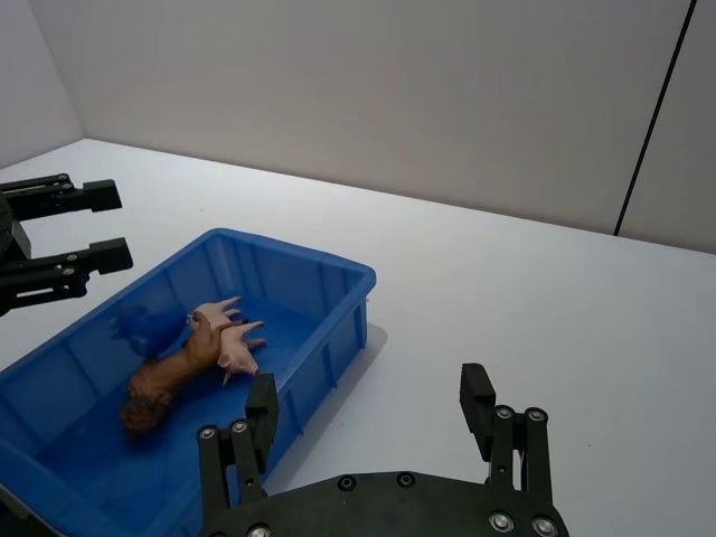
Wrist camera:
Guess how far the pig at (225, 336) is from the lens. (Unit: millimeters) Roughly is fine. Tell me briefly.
358 millimeters from the camera.

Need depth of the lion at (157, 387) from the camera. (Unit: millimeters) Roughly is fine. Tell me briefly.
Approximately 323 millimeters.

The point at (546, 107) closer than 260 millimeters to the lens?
No.

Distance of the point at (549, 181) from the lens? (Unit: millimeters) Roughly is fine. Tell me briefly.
506 millimeters, roughly.

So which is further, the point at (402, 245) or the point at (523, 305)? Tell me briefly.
Looks like the point at (402, 245).

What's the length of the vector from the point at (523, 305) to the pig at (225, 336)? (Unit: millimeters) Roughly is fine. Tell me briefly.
I'd say 270 millimeters.

